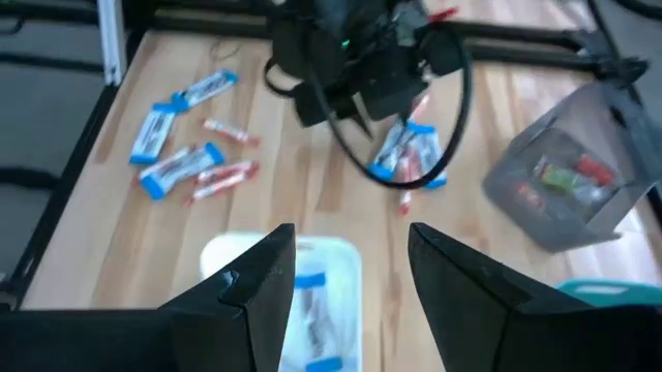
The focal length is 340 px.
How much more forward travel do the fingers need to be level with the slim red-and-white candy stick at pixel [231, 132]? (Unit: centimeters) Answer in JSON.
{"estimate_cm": 33.3}

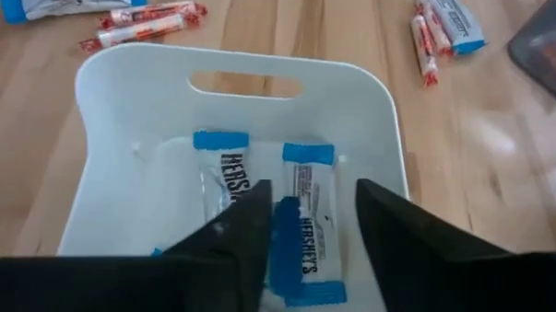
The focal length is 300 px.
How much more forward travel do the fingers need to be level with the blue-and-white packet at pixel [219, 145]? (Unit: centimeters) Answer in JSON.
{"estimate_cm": 7.4}

